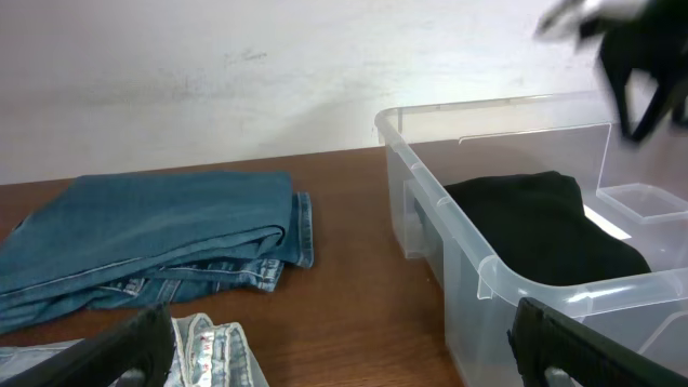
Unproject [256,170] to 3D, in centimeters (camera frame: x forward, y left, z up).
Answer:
(57.8, 14.3, 3.8)

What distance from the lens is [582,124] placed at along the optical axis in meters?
0.386

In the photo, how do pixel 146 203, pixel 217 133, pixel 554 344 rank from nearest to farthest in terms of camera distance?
pixel 554 344 → pixel 146 203 → pixel 217 133

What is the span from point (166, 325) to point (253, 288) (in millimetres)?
259

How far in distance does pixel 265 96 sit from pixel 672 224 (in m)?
0.562

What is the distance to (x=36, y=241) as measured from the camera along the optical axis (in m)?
0.368

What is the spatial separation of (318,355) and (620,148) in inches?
16.27

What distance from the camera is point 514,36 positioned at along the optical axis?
1.902 feet

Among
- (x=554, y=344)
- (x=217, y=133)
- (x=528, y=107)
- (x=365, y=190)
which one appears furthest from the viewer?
(x=217, y=133)

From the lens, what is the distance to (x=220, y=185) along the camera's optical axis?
47.0 cm

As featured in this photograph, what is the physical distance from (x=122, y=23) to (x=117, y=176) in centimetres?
21.8

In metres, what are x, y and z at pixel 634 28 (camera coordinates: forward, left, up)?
(0.263, -0.221, 0.126)

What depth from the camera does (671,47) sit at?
239 millimetres

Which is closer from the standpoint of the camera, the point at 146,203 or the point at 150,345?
the point at 150,345

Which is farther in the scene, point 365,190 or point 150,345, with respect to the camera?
point 365,190

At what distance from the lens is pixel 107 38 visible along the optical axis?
0.501 meters

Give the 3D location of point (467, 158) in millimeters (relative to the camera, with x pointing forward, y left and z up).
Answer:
(391, -138, 39)

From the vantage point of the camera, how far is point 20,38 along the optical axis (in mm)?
488

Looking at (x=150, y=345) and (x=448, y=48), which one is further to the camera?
(x=448, y=48)

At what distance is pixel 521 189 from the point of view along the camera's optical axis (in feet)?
1.142

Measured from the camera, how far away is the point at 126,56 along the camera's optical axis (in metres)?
0.515

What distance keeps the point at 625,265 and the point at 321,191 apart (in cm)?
35.2

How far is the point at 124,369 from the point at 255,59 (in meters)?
0.535
